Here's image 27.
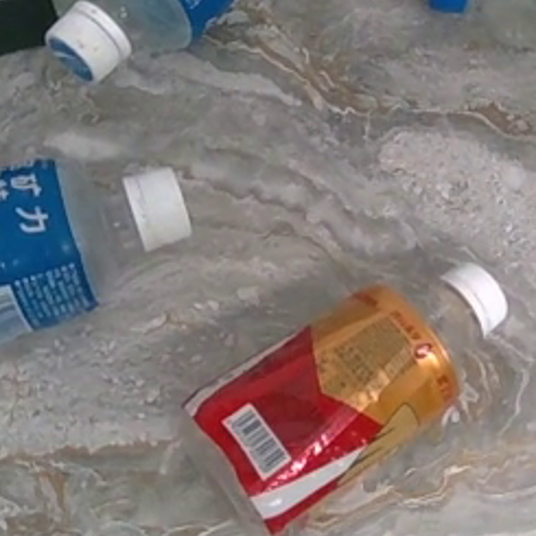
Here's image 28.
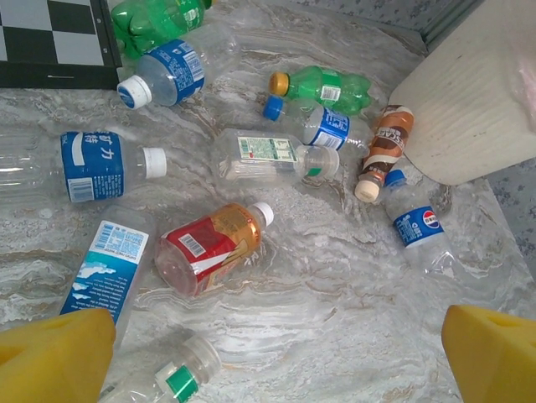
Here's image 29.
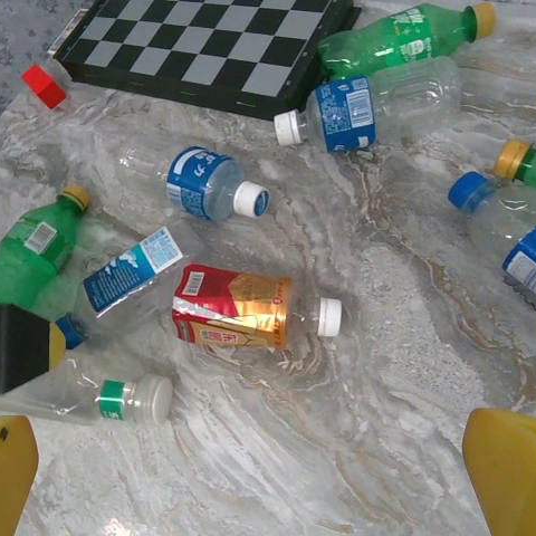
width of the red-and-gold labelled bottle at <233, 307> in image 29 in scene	55 mm
